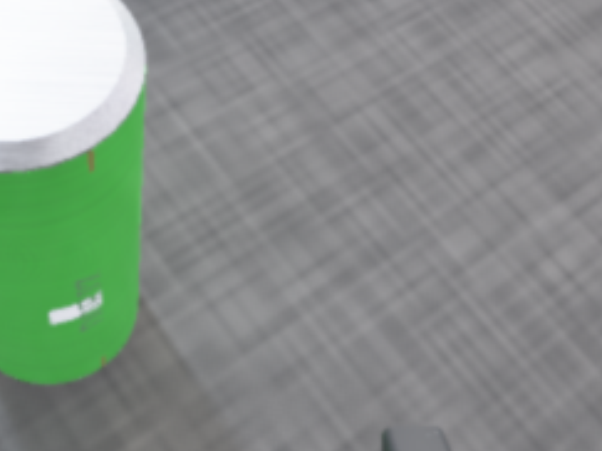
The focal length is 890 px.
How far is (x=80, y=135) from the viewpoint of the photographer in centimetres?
16.6

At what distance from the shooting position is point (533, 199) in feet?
1.116

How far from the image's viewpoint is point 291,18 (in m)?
0.362

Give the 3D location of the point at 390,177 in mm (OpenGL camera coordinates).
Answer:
(33, 18, -334)

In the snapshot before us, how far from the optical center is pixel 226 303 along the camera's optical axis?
299mm

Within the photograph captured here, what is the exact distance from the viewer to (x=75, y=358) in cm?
25.7

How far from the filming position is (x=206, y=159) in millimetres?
324

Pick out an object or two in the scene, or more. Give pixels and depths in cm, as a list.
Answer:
- can (23, 154): 16.2 cm

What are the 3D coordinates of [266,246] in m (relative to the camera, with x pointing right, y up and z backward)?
(-0.012, -0.007, -0.311)

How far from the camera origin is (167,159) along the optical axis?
321mm

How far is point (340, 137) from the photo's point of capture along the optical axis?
339 millimetres
